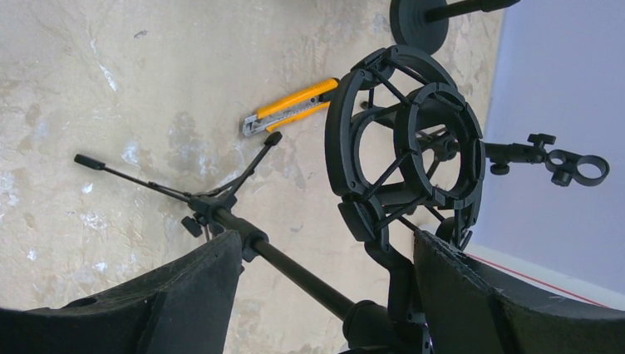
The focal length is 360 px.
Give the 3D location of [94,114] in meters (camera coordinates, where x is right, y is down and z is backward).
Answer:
(-0.195, -0.056, -0.331)

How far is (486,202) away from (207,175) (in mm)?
517

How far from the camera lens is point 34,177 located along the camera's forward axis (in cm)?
31.7

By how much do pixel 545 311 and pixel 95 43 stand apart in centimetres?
37.6

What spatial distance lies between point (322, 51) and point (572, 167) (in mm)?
308

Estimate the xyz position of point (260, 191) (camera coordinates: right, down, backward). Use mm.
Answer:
(-60, 17, -428)

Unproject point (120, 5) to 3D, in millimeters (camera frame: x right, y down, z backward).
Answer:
(-171, -153, -328)

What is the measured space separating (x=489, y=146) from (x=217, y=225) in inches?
12.86

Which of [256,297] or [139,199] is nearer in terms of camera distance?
[139,199]

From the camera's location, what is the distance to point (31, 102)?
12.10 inches

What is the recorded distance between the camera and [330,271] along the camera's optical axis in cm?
50.3

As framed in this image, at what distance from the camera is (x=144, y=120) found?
352 millimetres

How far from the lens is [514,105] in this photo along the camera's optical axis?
624 mm

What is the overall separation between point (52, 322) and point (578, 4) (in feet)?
2.421

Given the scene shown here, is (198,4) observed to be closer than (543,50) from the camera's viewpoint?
Yes

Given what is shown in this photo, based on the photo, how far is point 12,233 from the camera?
316mm

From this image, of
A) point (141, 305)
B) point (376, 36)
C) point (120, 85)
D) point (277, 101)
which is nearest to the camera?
point (141, 305)

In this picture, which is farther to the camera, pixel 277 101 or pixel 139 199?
pixel 277 101

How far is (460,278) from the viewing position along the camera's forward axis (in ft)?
0.299

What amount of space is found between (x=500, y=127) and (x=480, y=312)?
0.653 m

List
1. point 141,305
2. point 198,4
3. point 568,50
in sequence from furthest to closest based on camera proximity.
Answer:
1. point 568,50
2. point 198,4
3. point 141,305

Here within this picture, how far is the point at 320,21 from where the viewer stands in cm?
43.3

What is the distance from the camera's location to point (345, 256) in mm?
512
